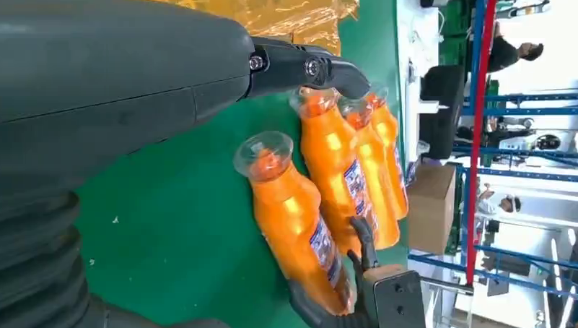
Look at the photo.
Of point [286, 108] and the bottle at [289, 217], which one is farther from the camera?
point [286, 108]
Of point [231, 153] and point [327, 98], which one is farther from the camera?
point [327, 98]
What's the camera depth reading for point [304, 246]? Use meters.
0.358
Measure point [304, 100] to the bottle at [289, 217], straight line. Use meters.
0.146
